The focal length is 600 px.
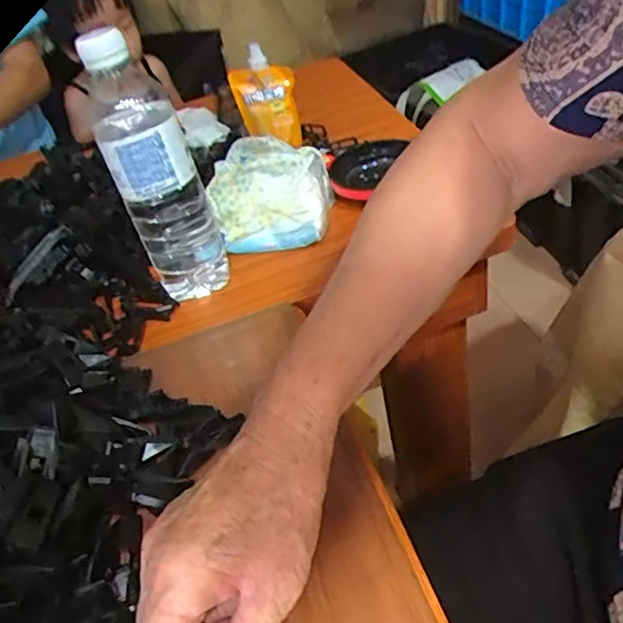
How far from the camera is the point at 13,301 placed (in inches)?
20.83

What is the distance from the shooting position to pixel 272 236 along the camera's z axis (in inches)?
21.27

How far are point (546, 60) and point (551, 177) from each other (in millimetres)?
74

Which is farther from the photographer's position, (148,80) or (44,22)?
(148,80)

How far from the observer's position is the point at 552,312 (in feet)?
4.372

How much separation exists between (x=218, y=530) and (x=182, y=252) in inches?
11.09

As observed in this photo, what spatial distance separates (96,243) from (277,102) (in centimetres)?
26.2

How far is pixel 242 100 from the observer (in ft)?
2.213

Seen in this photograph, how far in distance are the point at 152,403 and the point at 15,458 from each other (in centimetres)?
9.9

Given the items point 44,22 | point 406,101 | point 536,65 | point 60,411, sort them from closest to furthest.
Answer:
point 536,65, point 60,411, point 44,22, point 406,101

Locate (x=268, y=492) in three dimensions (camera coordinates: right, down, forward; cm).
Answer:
(-1.9, 7.8, 25.9)

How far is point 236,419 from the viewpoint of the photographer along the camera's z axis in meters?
0.396

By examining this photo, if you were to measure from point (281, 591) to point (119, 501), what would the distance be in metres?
0.142

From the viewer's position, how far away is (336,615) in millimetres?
301

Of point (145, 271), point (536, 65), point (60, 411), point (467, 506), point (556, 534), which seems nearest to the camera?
point (536, 65)

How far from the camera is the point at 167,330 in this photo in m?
0.489

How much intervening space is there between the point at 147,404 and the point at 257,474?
0.564 feet

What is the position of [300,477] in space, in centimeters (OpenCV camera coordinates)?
(-0.5, 7.4, 26.4)

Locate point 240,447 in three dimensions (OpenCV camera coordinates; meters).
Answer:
(-0.033, 0.062, 0.275)

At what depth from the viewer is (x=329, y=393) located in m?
0.281

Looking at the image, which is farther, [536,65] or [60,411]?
[60,411]

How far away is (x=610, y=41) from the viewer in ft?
0.836

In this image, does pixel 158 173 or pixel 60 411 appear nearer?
pixel 60 411
